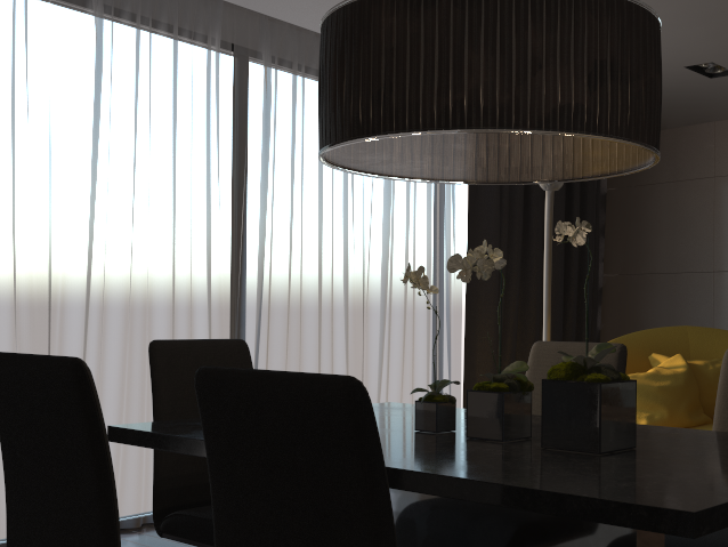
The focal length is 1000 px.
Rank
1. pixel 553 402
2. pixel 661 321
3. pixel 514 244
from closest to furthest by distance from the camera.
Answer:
pixel 553 402, pixel 514 244, pixel 661 321

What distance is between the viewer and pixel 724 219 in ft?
23.5

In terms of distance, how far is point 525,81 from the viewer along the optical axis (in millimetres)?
1988

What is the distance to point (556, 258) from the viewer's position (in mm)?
7409

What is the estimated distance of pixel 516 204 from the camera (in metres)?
7.01

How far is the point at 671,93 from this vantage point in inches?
252

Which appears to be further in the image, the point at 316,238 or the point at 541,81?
the point at 316,238

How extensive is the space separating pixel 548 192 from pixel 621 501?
385cm

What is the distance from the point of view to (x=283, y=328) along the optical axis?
5.67 meters

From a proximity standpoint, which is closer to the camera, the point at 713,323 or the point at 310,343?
the point at 310,343

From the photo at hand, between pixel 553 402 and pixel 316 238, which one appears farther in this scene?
pixel 316 238

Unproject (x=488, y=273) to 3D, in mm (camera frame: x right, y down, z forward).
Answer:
(276, 0, 2196)

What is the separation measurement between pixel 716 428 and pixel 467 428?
96 cm

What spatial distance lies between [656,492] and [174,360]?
1798 mm

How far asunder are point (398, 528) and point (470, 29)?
1.22 metres

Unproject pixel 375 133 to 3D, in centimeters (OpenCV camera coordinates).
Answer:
(3, -29, 209)

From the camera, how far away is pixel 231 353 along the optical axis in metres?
3.22

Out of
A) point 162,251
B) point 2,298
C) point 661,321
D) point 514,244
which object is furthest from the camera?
point 661,321

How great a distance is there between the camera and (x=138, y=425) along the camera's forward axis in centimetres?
258

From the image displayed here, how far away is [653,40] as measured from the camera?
2.17 metres

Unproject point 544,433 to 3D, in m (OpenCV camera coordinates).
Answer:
(0.39, 0.35, 2.15)

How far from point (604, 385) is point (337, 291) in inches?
160

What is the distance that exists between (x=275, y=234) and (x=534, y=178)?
3162 mm
